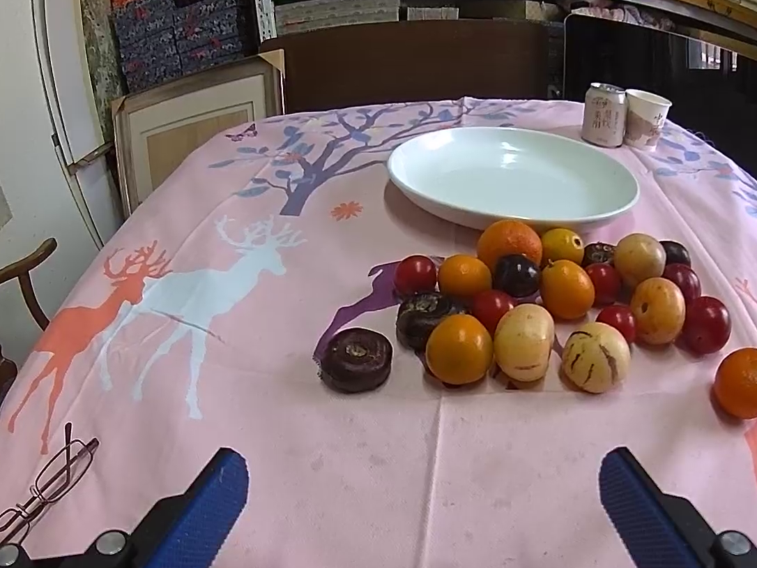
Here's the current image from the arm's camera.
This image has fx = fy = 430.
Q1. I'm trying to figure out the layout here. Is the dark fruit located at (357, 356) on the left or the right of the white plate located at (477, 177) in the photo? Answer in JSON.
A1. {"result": "left"}

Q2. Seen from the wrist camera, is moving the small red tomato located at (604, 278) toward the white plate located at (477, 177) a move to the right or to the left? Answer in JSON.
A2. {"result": "left"}

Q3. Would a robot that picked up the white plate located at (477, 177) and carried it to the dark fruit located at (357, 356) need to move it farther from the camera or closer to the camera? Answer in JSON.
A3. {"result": "closer"}

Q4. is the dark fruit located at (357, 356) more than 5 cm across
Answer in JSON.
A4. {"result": false}

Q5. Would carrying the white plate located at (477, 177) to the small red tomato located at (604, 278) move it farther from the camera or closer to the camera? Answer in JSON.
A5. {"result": "closer"}

